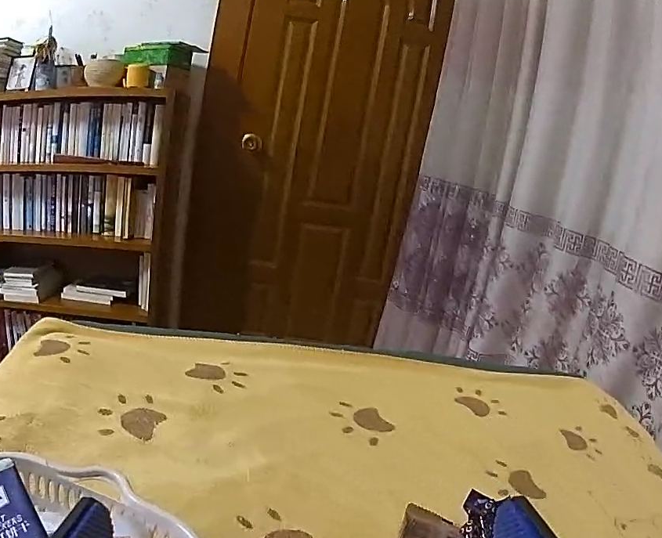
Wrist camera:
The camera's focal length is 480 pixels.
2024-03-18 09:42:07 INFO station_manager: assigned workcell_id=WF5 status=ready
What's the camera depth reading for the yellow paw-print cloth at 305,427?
The yellow paw-print cloth at 305,427 sits about 426 mm away.

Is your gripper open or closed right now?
Open

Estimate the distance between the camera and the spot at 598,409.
I'd say 587 mm.

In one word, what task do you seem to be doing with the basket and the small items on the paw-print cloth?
Sorting

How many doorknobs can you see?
Just one

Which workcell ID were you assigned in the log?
WF5

